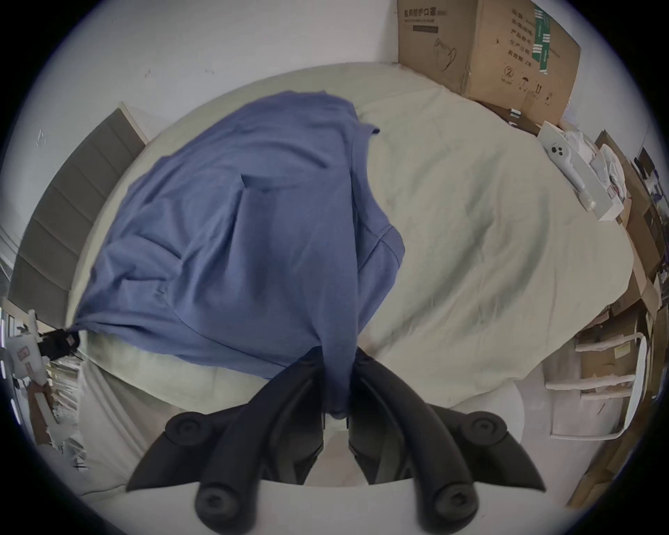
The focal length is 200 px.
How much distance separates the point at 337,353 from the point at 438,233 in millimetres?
137

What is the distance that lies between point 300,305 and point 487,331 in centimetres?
15.1

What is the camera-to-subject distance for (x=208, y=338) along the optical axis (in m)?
0.15

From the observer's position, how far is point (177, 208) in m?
0.21

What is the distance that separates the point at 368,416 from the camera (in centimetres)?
6.7

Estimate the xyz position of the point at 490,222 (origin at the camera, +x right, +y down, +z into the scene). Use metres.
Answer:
(0.162, -0.047, 0.161)

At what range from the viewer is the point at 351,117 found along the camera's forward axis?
246 mm

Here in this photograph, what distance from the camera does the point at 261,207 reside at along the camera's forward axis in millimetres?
187

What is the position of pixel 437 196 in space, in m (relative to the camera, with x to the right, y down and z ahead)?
(0.107, -0.075, 0.180)

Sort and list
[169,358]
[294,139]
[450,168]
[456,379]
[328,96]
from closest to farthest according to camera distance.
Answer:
[456,379] < [169,358] < [450,168] < [294,139] < [328,96]

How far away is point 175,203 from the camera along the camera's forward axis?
0.21 m

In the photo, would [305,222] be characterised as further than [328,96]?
No

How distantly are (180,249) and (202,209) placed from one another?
0.181 ft

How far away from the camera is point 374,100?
299mm

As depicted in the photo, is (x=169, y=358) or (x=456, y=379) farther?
(x=169, y=358)

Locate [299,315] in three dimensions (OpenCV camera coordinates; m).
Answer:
(-0.026, 0.036, 0.144)

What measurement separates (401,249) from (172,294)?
0.23 m

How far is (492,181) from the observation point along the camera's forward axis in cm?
18.4

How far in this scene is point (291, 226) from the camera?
17.6 centimetres

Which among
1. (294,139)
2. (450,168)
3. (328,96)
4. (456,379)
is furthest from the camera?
(328,96)

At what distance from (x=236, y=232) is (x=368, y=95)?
0.41 m

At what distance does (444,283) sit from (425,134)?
23.5cm

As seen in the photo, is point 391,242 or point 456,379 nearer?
point 456,379
